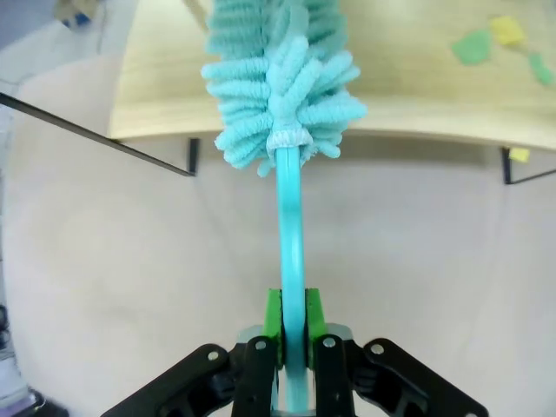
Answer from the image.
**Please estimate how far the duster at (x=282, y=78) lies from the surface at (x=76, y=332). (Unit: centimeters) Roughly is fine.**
47 centimetres

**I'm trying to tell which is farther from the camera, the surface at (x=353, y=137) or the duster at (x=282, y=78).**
the surface at (x=353, y=137)

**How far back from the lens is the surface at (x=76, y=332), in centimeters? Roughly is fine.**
39 centimetres

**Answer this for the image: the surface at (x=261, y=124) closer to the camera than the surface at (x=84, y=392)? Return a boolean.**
true

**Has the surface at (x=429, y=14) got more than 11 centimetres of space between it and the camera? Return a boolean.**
true

